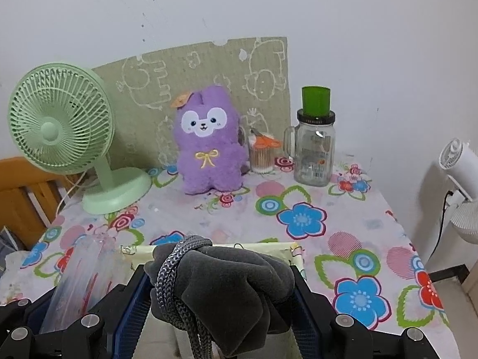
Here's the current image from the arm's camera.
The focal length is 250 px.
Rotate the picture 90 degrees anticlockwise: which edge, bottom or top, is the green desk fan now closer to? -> bottom
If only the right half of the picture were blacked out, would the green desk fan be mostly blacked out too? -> no
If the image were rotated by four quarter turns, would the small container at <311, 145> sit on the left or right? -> right
